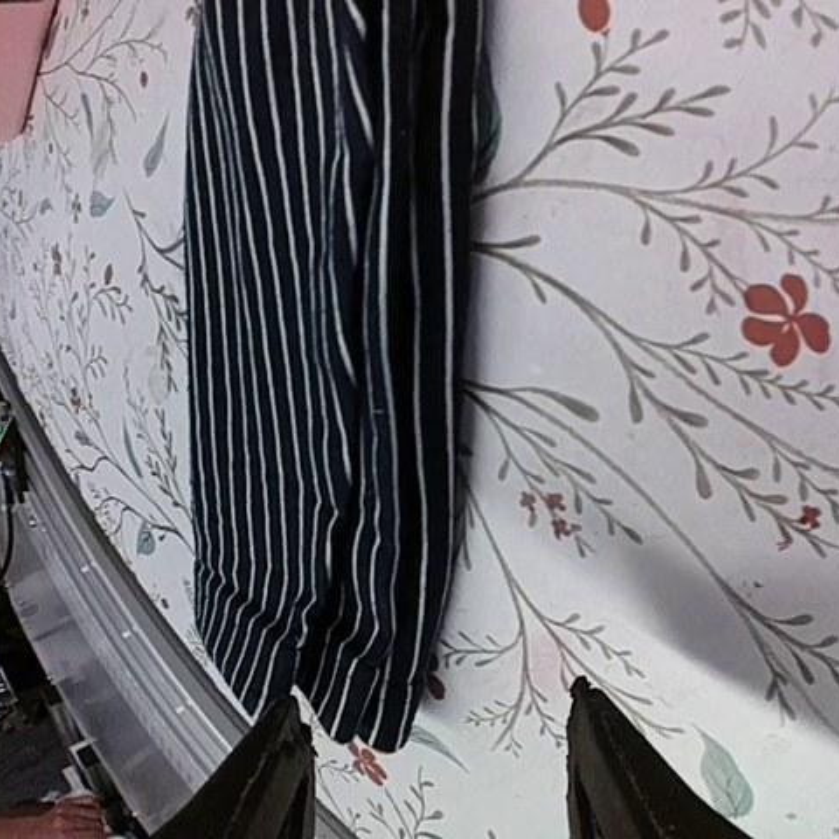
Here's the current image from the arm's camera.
I'm teleoperating. How do I nudge the gripper in its own frame to get to the dark striped underwear roll? Tell me briefly.
Answer:
Should be 0.023 m left, 0.093 m up and 0.072 m forward.
